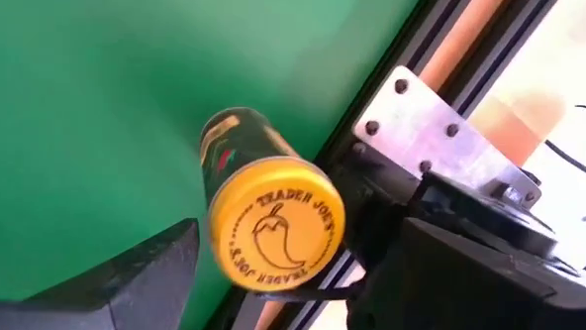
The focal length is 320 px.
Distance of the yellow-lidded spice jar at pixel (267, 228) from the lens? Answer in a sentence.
Its depth is about 12.2 centimeters.

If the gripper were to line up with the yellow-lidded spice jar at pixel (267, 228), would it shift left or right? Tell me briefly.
Left!

